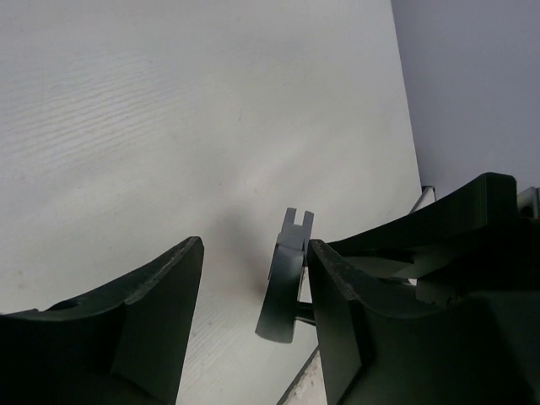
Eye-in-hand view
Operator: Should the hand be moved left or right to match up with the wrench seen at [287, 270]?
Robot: right
